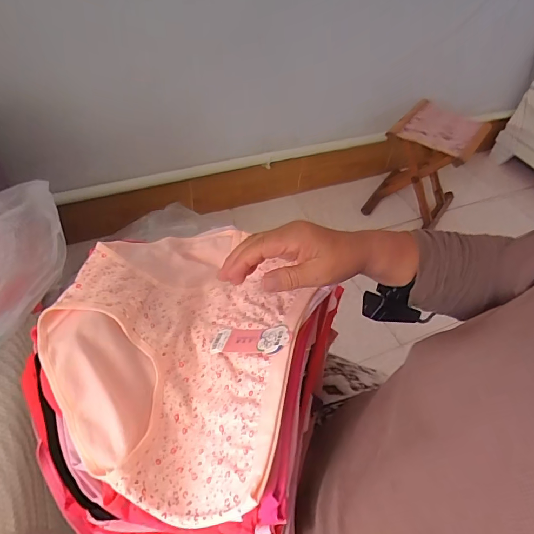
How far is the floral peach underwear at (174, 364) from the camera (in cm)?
41.0
